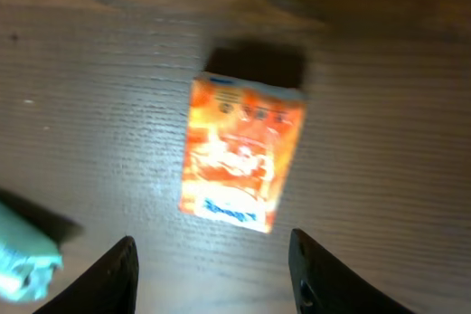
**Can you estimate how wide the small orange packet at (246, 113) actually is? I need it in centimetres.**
Something like 4.9 cm.

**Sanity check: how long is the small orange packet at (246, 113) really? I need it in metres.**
Looks like 0.070 m.

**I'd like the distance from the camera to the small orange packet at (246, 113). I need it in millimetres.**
Roughly 128 mm.

